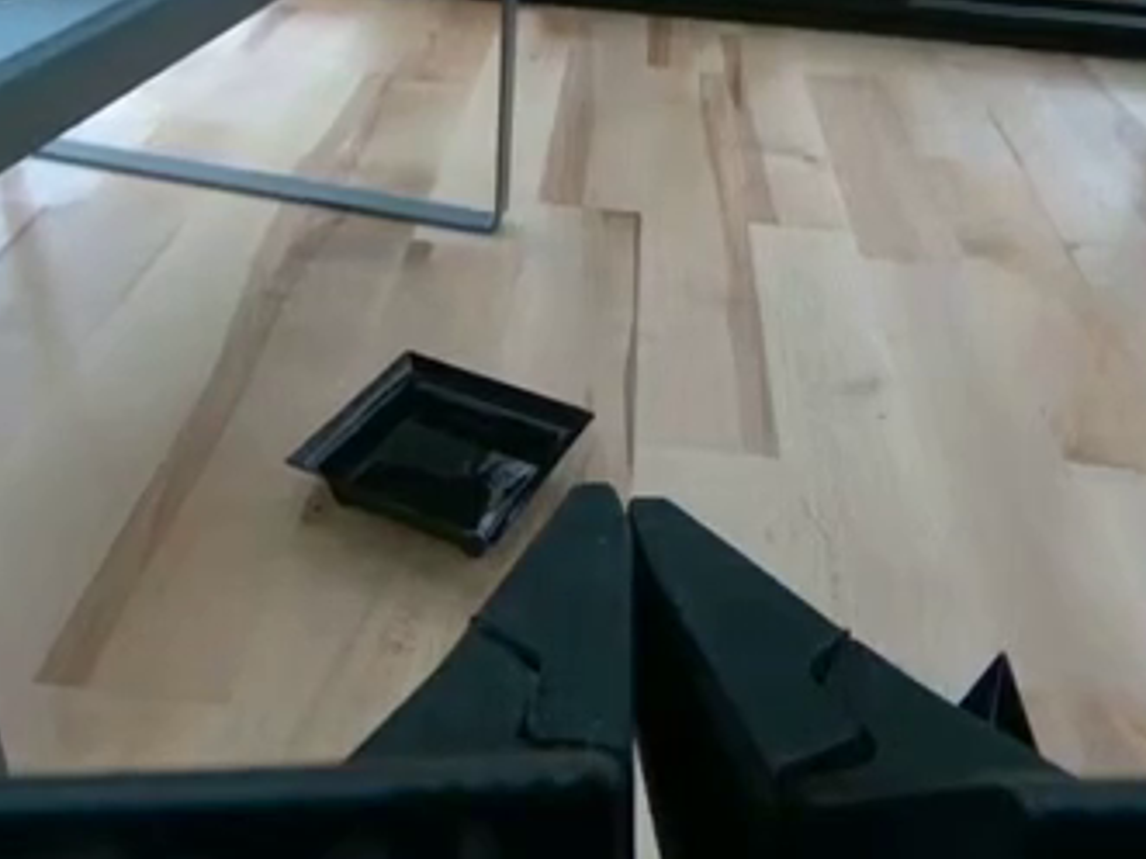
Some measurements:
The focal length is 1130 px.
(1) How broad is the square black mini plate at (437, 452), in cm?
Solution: 6.8 centimeters.
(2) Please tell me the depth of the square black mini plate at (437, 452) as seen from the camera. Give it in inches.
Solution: 13.8 inches.
